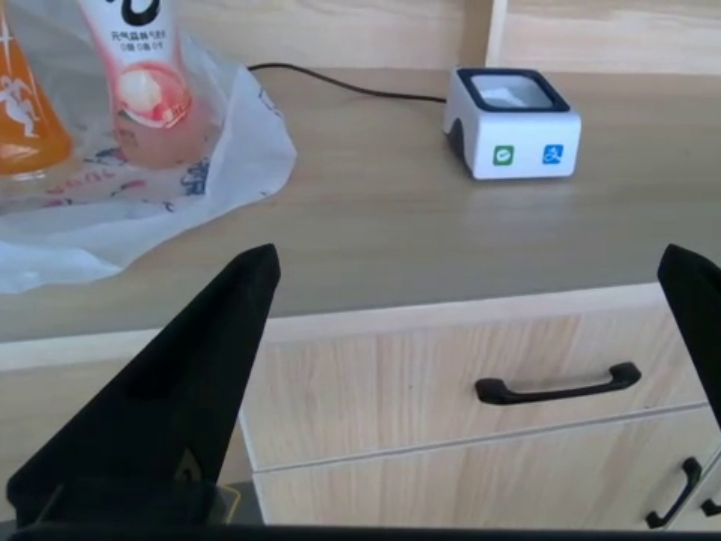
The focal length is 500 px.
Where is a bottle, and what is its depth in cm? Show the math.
Position in the image: (161, 117)
Edge pixels: (110, 89), (185, 69)
Span in the image = √((185 - 110)² + (89 - 69)²) = 78 px
Physical span ≈ 5.4 cm
Distance = focal length × physical span / span in the image = 500 × 5.4 / 78 = 34.6 cm
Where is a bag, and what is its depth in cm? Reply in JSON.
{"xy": [65, 235], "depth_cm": 26.8}
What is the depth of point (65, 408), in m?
0.284
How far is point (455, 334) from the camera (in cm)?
31.4
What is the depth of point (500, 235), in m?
0.356
